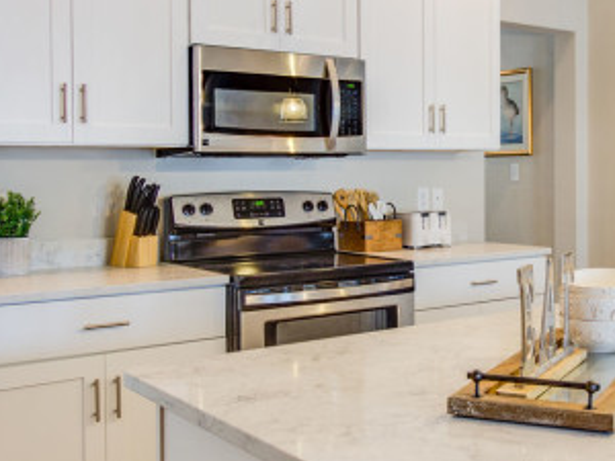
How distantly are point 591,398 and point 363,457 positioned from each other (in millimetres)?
316

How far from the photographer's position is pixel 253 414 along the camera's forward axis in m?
1.32

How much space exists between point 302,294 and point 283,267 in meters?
0.20

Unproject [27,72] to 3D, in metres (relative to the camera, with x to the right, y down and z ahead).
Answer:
(-0.86, -0.50, 3.04)

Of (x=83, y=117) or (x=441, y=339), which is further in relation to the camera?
(x=83, y=117)

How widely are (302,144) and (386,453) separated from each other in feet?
8.13

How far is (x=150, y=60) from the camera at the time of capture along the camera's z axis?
3240 millimetres

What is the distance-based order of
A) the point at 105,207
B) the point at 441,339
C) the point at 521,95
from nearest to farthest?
the point at 441,339, the point at 105,207, the point at 521,95

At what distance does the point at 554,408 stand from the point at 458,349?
0.54 meters

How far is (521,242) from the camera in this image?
5.38m

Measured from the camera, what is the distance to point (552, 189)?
16.3ft

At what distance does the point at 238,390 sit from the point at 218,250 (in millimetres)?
2151

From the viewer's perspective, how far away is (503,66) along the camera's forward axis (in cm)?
542

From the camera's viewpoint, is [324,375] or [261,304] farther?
[261,304]

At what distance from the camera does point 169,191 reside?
3.58 metres

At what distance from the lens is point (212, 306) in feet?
9.98

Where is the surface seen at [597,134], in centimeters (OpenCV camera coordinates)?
(158, -52, 477)

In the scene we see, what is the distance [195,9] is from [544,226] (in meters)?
2.61

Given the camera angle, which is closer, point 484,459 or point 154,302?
point 484,459

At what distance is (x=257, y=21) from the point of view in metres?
3.43

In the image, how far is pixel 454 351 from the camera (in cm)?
170

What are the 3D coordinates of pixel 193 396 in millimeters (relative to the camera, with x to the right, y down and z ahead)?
(-164, 250, 1445)

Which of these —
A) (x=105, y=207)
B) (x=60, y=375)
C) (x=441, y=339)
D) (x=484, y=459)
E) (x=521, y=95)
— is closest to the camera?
(x=484, y=459)
